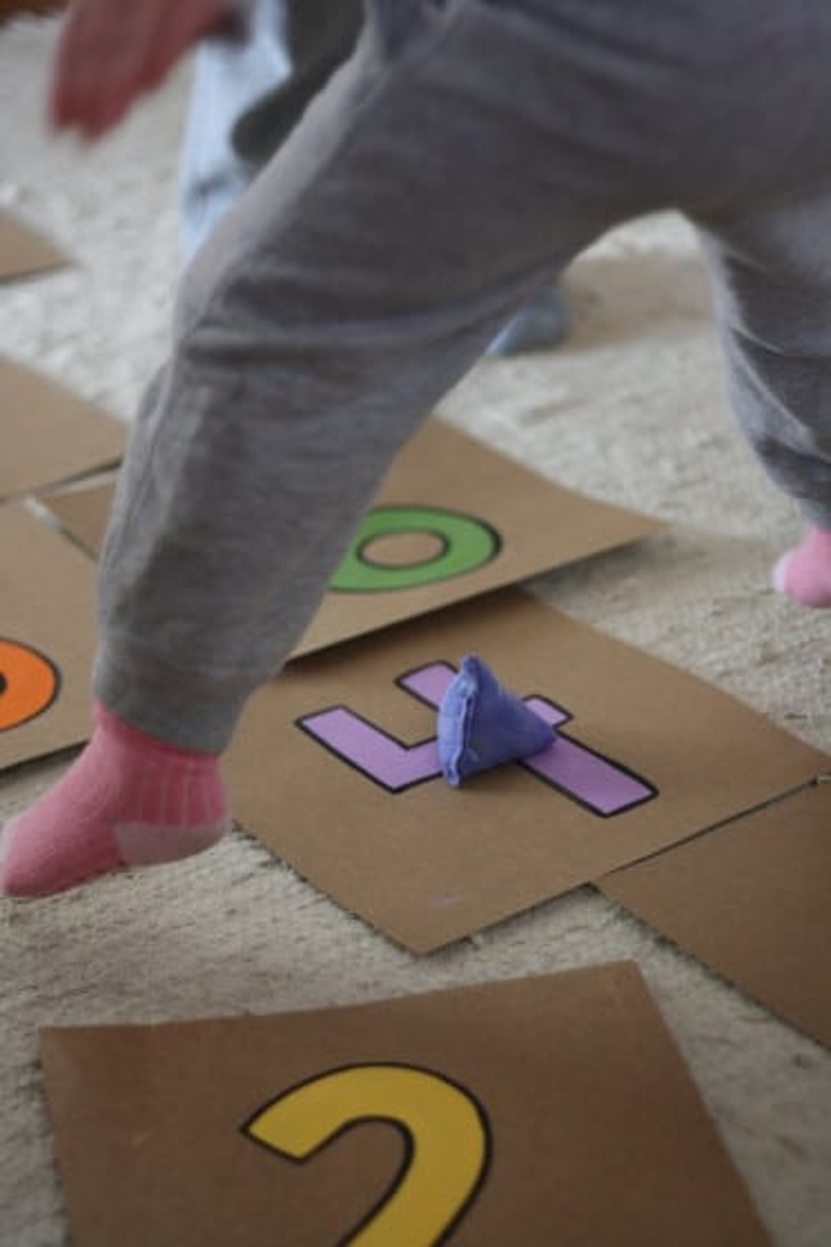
(1) Where along the depth axis is the paper number cutout at [422, 755], counting from the camera?
Solution: approx. 1.45 m
(2) Estimate depth: the printed number card at [435, 535].
Solution: approx. 1.66 m
(3) How far away does the blue object on floor at [484, 724] sit from the point where this was shot?
Solution: approx. 1.42 m
(4) Distance of the spot at pixel [30, 259] from the lens?
Solution: approx. 2.10 m
(5) How far into the scene is the spot at pixel [148, 197], counting from the camera?
Solution: approx. 2.26 m
(6) Where along the depth axis is the spot at pixel [344, 379], counting from the camera?
Solution: approx. 1.19 m
(7) Need depth of the spot at pixel [544, 526] from the camera.
Solution: approx. 1.66 m
